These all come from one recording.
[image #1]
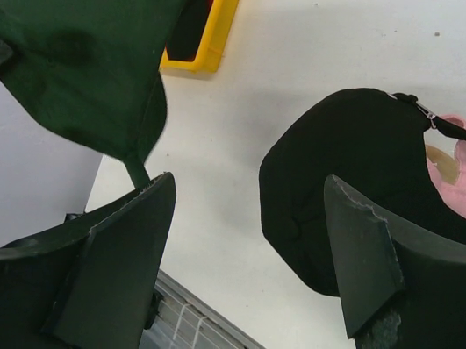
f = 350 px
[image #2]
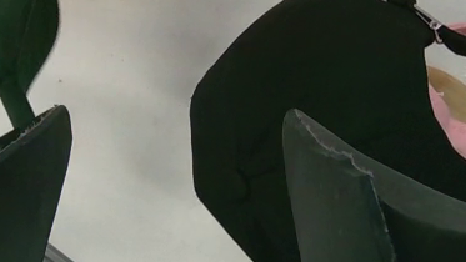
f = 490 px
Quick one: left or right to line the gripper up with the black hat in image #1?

right

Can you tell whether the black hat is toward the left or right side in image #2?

right

